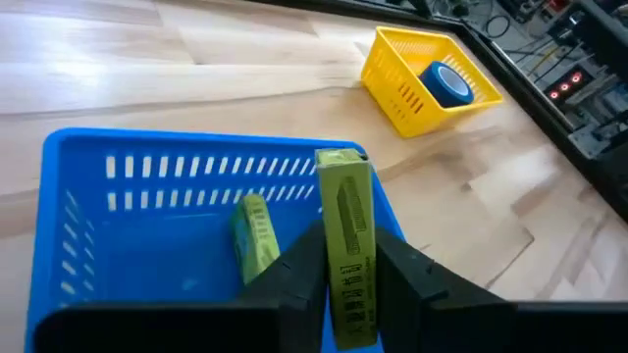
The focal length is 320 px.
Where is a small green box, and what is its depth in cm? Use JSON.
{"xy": [343, 167], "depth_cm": 7.6}
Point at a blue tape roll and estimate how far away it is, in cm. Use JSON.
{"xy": [445, 83], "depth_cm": 40.2}
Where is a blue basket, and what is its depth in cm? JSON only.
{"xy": [142, 189], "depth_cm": 19.0}
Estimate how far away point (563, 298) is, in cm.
33.9
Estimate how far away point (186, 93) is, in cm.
31.2
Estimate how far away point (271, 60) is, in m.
0.418
